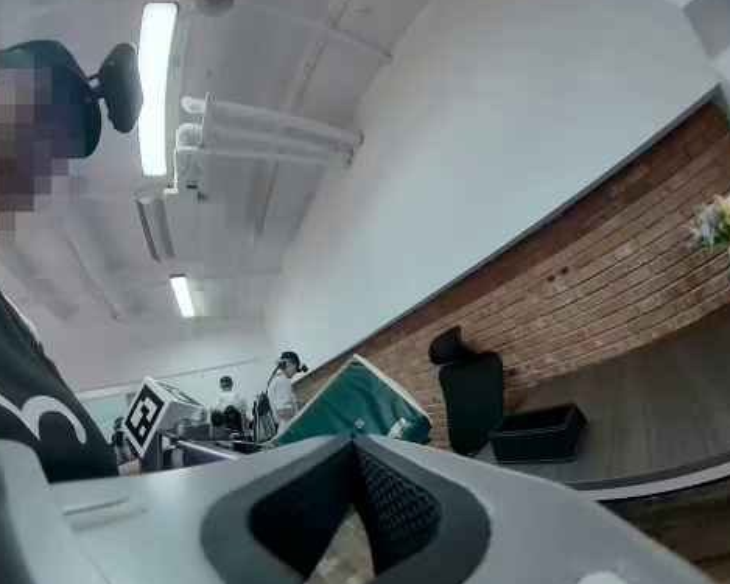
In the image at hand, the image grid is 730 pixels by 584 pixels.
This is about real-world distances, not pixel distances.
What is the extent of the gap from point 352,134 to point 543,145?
54.82 inches

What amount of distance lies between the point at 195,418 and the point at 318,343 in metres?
2.555

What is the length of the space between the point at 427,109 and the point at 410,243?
84.3cm

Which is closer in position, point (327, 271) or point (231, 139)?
point (231, 139)

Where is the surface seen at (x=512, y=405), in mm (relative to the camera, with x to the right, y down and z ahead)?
(820, 598, 1080)

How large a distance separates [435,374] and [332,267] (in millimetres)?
1356

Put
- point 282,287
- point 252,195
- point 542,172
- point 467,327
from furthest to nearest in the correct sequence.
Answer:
point 282,287
point 252,195
point 467,327
point 542,172

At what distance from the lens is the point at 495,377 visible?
0.999 meters

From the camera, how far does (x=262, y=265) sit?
3252mm

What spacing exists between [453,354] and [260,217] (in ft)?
7.979

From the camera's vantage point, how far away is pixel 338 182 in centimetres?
207.1

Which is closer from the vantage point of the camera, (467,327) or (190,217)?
(467,327)

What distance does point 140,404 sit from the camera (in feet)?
0.552

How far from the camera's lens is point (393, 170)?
5.045 feet

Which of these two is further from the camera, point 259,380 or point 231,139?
point 259,380

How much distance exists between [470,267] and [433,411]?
106.1 cm

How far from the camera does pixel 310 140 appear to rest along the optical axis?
1718 mm

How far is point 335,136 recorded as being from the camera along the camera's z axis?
5.529ft

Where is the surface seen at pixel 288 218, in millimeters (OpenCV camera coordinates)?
(-889, -879, 2689)

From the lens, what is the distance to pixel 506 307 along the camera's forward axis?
3.707 feet

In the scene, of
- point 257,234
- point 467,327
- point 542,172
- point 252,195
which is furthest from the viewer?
point 257,234

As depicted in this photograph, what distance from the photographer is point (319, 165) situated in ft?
7.241

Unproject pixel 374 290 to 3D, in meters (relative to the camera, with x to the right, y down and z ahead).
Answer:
(0.071, -0.013, 1.791)
